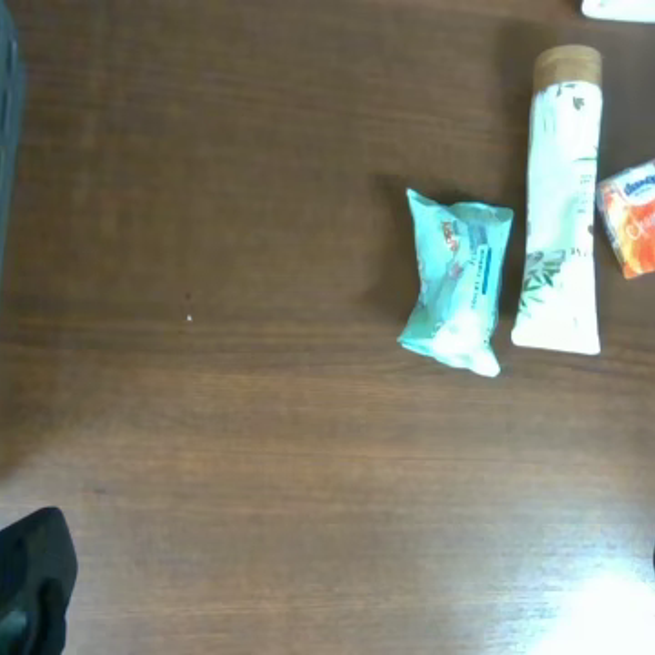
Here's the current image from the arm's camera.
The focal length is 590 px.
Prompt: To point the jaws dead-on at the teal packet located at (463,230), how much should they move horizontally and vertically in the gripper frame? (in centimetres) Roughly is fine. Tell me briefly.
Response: Move the gripper 6cm right and 4cm down.

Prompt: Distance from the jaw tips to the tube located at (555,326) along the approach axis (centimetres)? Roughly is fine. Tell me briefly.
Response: 29cm in the pointing direction.

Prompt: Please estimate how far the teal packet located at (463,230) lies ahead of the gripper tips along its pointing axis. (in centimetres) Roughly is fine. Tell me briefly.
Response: About 31cm.

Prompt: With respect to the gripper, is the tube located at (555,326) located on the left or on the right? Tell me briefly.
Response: I'm going with right.

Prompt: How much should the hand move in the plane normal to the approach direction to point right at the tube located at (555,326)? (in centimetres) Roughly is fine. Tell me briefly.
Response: The gripper should go 13cm right and 10cm down.

